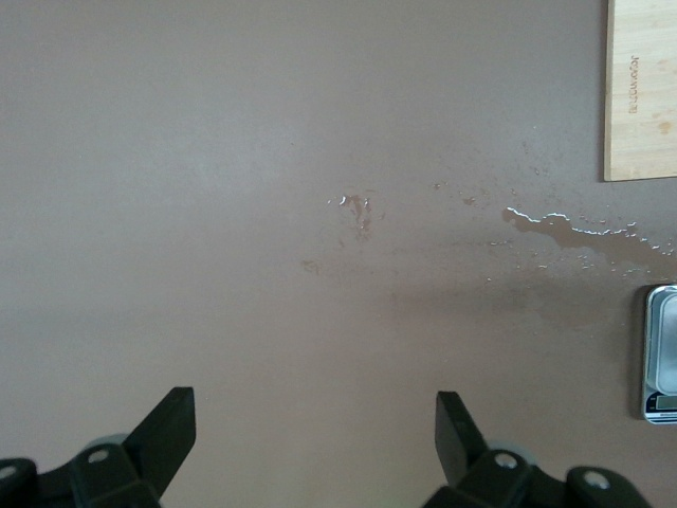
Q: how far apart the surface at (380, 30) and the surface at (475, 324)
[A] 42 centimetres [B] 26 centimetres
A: [A]
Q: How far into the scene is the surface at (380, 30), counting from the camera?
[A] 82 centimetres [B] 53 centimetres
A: [B]
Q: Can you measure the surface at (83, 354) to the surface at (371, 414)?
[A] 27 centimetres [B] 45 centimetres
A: [B]
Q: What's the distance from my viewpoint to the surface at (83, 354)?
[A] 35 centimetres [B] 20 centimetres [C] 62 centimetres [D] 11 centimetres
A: [C]
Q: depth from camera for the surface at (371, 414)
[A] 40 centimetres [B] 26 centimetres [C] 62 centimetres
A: [C]
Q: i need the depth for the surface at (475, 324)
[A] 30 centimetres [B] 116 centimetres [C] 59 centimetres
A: [C]
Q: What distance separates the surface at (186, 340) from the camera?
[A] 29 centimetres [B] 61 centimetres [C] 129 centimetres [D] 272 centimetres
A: [B]
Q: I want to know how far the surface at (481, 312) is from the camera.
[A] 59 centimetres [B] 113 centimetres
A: [A]
